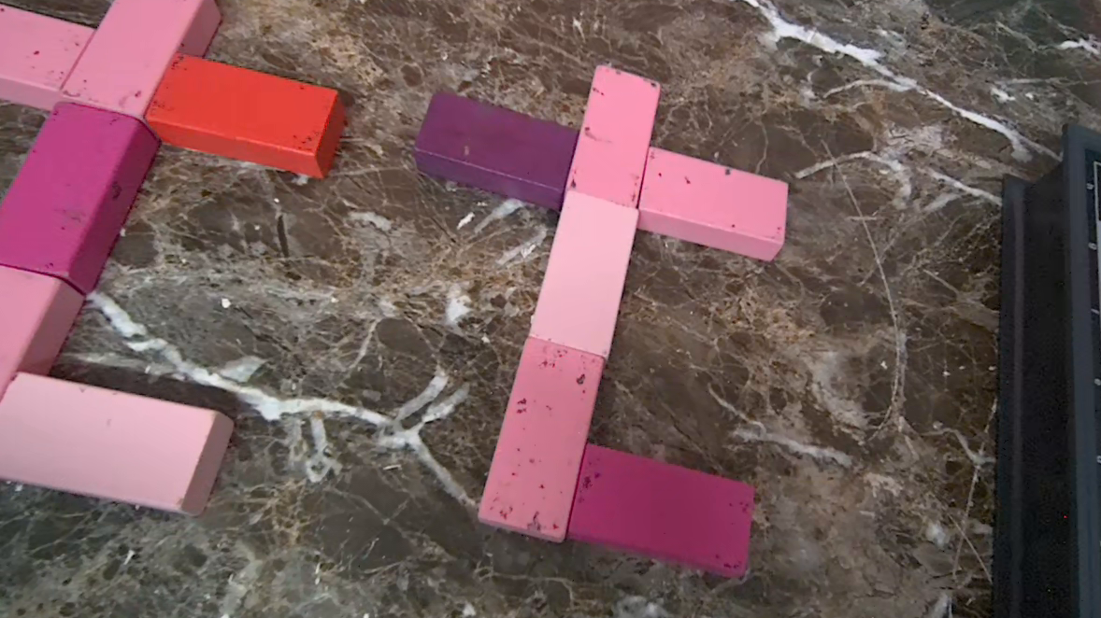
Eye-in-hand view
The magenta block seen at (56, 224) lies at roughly 21 cm from the camera.
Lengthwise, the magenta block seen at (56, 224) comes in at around 6 cm.
